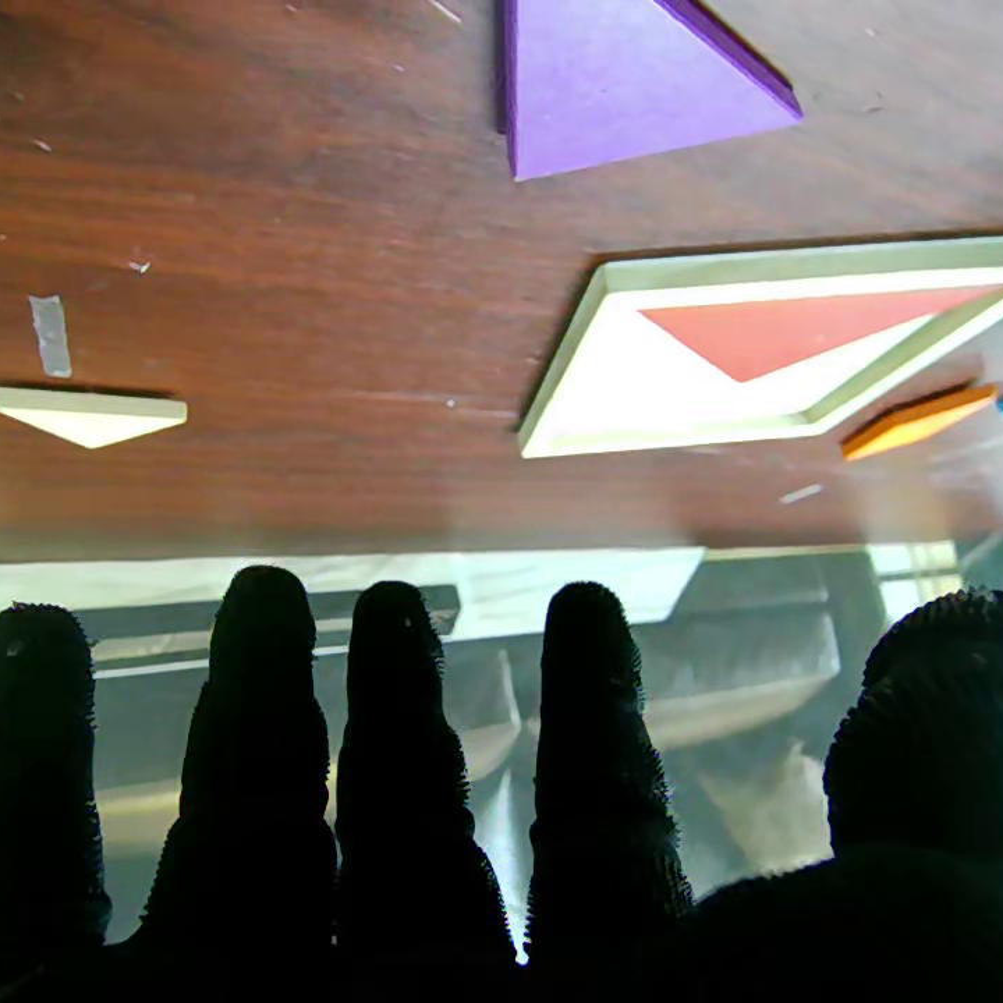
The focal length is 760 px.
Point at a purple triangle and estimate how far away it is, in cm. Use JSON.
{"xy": [638, 81], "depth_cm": 15.6}
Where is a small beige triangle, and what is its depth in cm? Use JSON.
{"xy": [94, 420], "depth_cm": 29.8}
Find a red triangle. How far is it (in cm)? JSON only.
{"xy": [757, 336], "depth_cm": 27.6}
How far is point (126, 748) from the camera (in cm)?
57.0
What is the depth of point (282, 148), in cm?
17.9
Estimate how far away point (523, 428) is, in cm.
38.4
